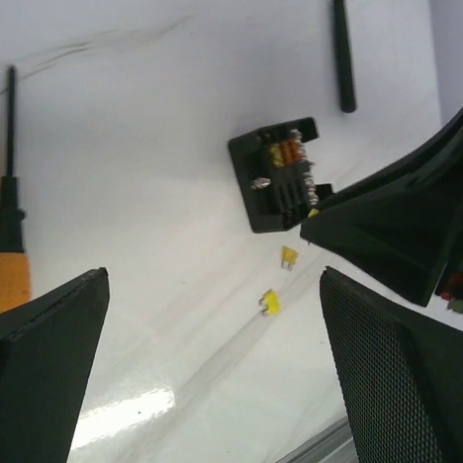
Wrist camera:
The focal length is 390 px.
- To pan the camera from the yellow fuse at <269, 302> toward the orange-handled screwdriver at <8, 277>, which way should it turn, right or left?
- Left
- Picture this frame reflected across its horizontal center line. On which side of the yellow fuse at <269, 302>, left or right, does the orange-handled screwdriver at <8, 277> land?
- Left
